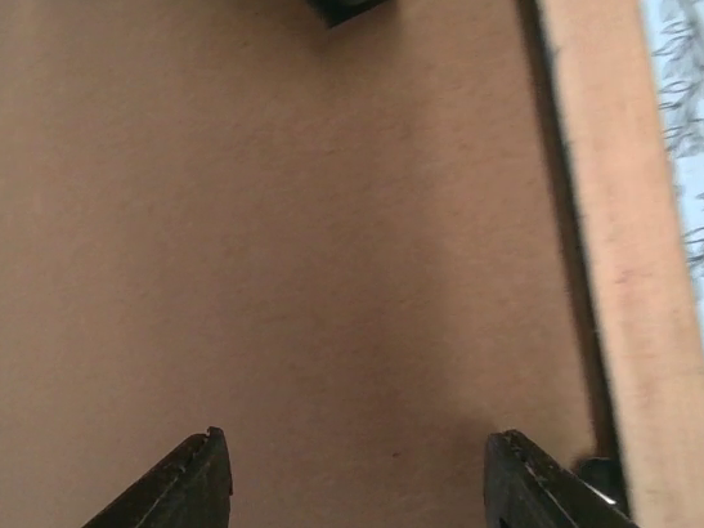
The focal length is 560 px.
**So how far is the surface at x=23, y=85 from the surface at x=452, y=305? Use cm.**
12.8 cm

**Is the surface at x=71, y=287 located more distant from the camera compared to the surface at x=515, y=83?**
yep

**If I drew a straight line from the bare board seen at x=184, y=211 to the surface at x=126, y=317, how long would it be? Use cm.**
3.2 cm

